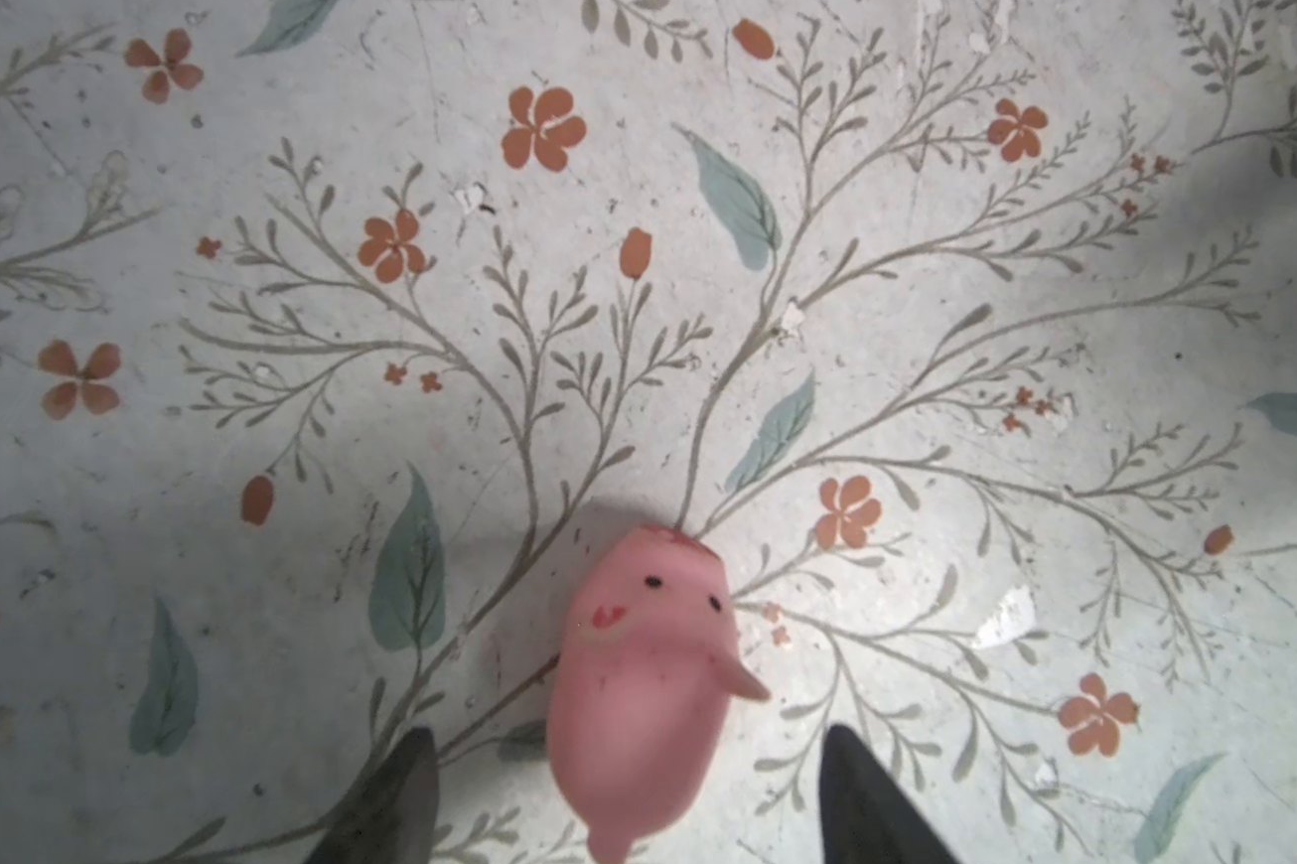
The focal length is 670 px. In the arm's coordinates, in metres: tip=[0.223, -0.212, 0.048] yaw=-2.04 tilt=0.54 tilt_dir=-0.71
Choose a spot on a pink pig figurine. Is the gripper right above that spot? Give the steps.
Pink pig figurine: at (637, 675)
Spot straight below the gripper: (612, 738)
Error right in the picture ≈ 0.004 m
Error up in the picture ≈ 0.009 m
Picture right, in the arm's axes = (cos(yaw), sin(yaw)) = (cos(-2.04), sin(-2.04)) = (-0.452, -0.892)
Picture up, in the arm's axes = (-sin(yaw), cos(yaw)) = (0.892, -0.452)
Move = error right × picture right + error up × picture up = 0.004 × (-0.452, -0.892) + 0.009 × (0.892, -0.452) = (0.006, -0.008) m
New position = tip + move = (0.223, -0.212) + (0.006, -0.008) = (0.229, -0.220) m
Length of the move = √(0.006² + (-0.008)²) = 0.010 m
Lined up (within 0.02 m)? 0.010 < 0.02, so yes
